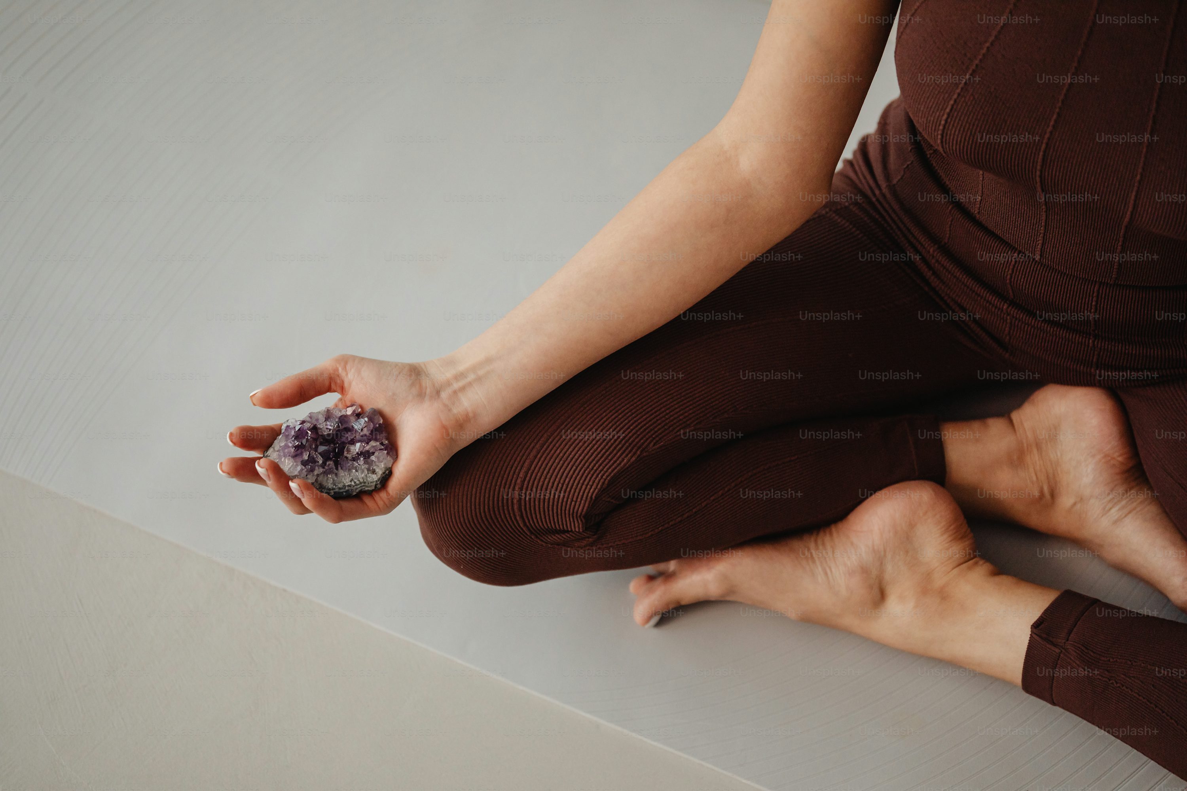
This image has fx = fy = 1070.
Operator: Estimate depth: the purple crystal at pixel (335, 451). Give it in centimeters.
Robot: About 61.0 cm
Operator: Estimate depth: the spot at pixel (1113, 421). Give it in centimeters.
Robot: About 69.6 cm
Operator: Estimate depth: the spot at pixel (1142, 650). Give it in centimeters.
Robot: About 60.4 cm
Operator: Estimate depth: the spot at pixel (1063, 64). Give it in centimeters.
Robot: About 53.0 cm
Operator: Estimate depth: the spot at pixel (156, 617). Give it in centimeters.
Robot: About 77.8 cm
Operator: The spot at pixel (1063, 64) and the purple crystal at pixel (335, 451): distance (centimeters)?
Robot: About 43.6 cm
